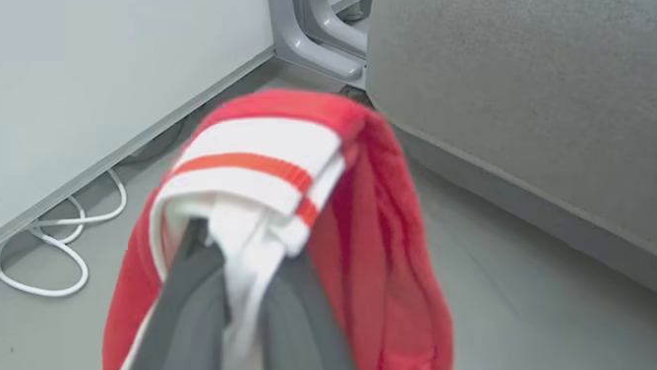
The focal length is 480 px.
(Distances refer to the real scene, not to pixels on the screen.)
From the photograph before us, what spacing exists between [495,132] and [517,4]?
0.123 meters

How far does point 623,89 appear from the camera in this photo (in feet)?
1.222

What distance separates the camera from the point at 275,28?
2.439ft

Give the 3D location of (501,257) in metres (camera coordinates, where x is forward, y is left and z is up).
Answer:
(0.586, -0.193, -0.081)

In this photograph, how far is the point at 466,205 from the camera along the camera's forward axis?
63.5 centimetres

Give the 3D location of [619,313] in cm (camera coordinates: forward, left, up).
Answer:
(53.3, -28.9, -12.8)

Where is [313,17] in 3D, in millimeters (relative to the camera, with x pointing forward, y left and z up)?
(783, 24, 279)

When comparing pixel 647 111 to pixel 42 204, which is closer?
pixel 647 111

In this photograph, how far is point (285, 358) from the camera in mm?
62

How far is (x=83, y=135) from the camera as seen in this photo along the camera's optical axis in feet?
1.842

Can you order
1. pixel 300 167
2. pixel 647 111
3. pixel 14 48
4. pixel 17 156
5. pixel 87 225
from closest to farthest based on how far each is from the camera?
pixel 300 167
pixel 647 111
pixel 14 48
pixel 17 156
pixel 87 225

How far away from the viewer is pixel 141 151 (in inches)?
28.47

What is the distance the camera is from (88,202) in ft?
2.152

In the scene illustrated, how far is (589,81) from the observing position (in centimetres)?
38.6

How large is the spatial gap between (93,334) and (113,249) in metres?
0.115

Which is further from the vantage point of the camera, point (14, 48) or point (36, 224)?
point (36, 224)

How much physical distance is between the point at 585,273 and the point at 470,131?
21.3 centimetres

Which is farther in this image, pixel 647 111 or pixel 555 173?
pixel 555 173

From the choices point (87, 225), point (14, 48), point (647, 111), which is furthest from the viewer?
point (87, 225)

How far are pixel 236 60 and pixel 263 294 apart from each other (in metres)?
0.686

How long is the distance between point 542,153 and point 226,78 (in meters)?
0.450

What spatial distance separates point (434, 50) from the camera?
466 millimetres
